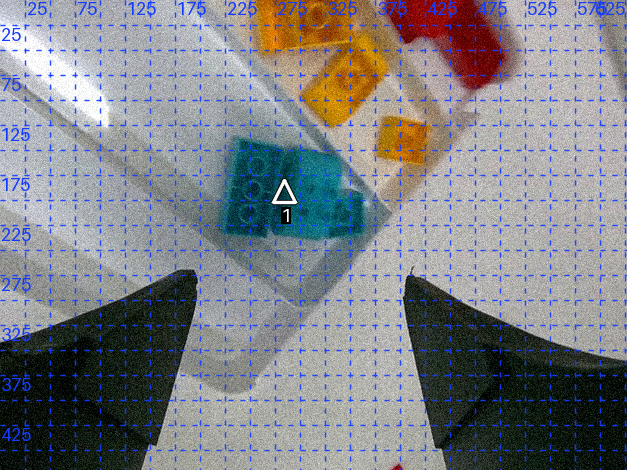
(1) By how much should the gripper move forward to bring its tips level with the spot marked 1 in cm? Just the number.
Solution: 10.7
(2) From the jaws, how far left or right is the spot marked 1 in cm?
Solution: left: 1.4
